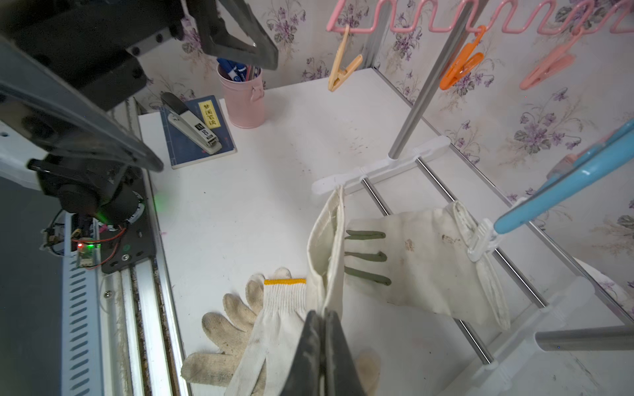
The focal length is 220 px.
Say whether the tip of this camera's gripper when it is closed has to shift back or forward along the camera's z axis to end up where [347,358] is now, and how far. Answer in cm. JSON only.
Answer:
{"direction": "back", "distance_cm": 2.7}

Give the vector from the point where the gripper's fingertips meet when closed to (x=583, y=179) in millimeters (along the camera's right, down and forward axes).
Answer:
(144, -60, 26)

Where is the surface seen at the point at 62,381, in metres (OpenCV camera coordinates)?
(-0.324, 0.217, 0.280)

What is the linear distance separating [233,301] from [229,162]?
0.896ft

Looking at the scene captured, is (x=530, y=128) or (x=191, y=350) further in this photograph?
(x=530, y=128)

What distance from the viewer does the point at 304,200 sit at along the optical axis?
18.33 inches

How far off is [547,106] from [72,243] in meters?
0.94

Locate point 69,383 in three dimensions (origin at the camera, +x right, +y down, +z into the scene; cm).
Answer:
(-31.5, 22.0, 28.0)

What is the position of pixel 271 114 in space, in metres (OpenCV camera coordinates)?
(-0.125, -0.204, 0.589)

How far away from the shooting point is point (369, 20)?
721 mm

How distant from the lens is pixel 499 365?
317 mm

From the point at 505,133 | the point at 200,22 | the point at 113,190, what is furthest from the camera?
the point at 505,133

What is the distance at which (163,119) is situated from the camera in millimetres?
515

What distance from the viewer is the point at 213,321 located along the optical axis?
32.8cm

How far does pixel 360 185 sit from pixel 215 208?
300 millimetres

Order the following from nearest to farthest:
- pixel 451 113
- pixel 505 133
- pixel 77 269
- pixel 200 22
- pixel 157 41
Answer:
1. pixel 157 41
2. pixel 200 22
3. pixel 77 269
4. pixel 505 133
5. pixel 451 113

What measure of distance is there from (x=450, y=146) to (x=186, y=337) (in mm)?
711

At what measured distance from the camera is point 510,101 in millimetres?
526

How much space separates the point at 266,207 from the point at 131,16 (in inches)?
13.18

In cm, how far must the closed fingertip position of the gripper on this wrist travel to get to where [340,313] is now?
2.1

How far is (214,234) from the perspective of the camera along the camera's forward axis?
15.81 inches

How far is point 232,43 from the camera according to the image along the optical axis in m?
0.18

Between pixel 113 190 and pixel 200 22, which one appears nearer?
pixel 200 22

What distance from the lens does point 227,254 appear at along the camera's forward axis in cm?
38.7

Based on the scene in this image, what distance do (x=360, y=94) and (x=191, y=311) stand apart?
66.4 cm

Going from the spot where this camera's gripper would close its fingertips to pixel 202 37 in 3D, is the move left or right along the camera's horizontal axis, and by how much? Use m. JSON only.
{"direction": "left", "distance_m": 0.095}

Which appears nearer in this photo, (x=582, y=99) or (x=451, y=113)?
(x=582, y=99)
